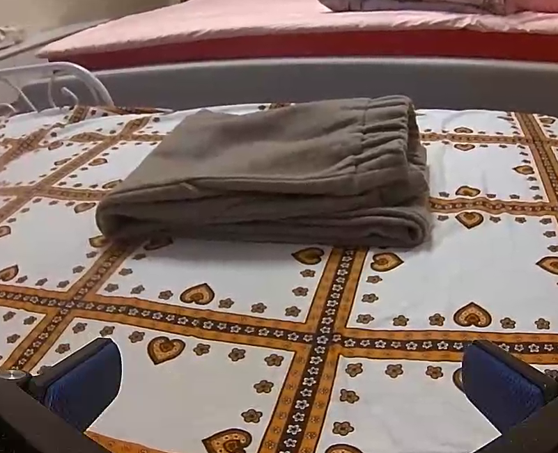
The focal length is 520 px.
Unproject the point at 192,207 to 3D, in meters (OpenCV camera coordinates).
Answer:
(-0.061, -0.013, 0.367)

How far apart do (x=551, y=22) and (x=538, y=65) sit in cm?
14.7

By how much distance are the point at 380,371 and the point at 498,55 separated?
1.068 metres

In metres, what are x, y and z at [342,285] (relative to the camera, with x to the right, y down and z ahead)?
(0.038, 0.036, 0.310)

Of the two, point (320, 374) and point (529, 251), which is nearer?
point (320, 374)

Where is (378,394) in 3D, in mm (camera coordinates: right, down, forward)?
(46, 78, 229)

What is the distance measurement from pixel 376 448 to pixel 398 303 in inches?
4.06

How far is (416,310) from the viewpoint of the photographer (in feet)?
0.917

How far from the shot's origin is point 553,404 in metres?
0.075

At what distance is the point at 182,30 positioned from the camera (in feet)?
4.280

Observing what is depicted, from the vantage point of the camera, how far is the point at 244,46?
4.108ft

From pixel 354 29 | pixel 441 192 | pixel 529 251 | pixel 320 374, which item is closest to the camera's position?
pixel 320 374

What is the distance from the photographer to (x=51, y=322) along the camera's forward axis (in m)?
0.300

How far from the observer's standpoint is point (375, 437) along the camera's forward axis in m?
0.207

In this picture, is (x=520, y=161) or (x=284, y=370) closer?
(x=284, y=370)

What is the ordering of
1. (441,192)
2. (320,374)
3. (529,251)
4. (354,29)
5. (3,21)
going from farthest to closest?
1. (3,21)
2. (354,29)
3. (441,192)
4. (529,251)
5. (320,374)

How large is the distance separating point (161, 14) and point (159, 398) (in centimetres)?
178.7

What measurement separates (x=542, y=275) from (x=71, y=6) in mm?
3670

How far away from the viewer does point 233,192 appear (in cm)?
35.7

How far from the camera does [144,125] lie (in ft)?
2.195

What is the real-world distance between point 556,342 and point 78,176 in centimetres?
47.1

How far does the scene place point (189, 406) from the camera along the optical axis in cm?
23.4

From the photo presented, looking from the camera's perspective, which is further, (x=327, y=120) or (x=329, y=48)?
(x=329, y=48)
